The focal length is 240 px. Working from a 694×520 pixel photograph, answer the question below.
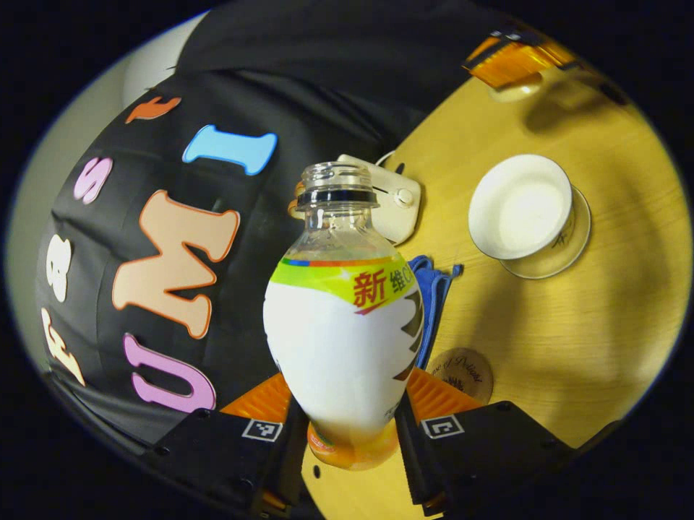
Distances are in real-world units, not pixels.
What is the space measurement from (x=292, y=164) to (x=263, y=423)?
0.75 metres

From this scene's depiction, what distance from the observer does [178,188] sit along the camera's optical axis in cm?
54.5

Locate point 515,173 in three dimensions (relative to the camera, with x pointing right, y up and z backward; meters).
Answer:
(0.143, 0.085, -0.146)

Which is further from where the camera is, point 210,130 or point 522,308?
point 210,130

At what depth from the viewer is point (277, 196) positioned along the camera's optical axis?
26.09 inches

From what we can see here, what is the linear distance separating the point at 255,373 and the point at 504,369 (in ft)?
2.06

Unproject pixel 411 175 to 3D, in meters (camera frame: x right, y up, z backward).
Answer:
(0.150, 0.225, -0.496)

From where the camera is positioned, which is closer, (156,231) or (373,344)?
(373,344)

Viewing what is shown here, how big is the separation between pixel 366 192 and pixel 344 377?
0.259 feet

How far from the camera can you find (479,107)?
0.931ft

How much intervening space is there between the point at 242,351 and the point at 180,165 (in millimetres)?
691

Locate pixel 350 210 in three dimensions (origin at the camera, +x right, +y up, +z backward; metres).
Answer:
(0.001, 0.022, -0.087)

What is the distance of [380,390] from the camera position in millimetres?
76

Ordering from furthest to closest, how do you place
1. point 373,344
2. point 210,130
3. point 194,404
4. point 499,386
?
point 210,130 → point 194,404 → point 499,386 → point 373,344

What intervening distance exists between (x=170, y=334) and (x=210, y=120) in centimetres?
81.7

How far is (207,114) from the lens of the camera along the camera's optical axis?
0.59 metres

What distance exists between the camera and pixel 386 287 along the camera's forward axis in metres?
0.07

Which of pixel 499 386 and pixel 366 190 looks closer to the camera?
pixel 366 190

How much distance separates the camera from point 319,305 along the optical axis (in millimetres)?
68

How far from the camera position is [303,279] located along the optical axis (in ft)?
0.23

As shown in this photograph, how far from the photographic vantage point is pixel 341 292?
0.223ft

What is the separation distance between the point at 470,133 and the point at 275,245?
57.4 cm

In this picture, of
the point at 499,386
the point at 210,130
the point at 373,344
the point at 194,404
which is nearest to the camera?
the point at 373,344
